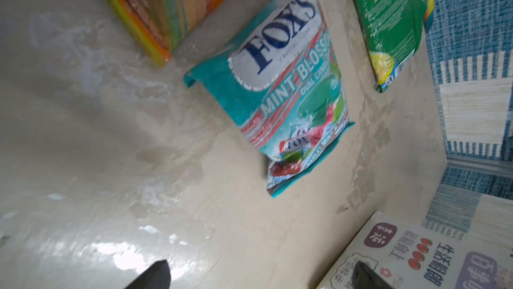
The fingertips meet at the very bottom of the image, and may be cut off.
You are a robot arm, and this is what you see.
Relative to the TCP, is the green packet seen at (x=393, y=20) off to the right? Yes
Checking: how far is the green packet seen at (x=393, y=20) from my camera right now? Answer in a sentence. It's about 220mm away.
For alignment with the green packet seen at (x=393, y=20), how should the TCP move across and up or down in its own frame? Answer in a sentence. Shift 160mm to the right and 128mm up.
